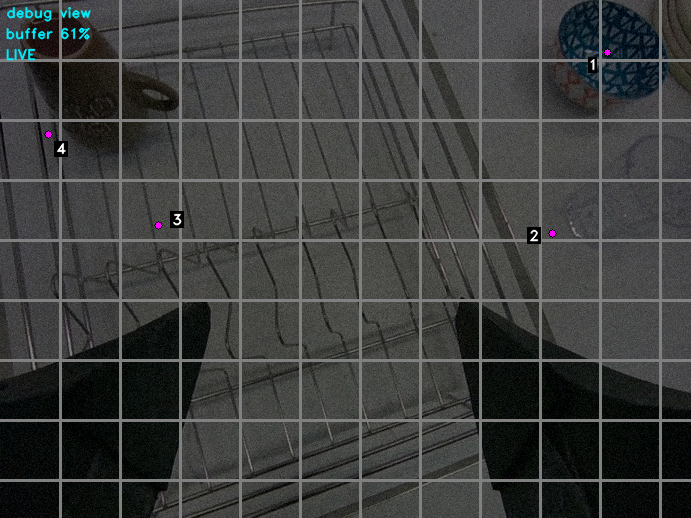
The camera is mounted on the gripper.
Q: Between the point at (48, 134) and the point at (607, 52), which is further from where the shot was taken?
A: The point at (607, 52).
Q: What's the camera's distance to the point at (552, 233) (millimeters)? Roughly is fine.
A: 413 mm.
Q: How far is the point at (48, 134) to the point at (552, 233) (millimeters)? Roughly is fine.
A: 473 mm.
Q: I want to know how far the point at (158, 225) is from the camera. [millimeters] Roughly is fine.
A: 357 mm.
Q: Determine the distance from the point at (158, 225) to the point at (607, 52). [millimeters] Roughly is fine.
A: 495 mm.
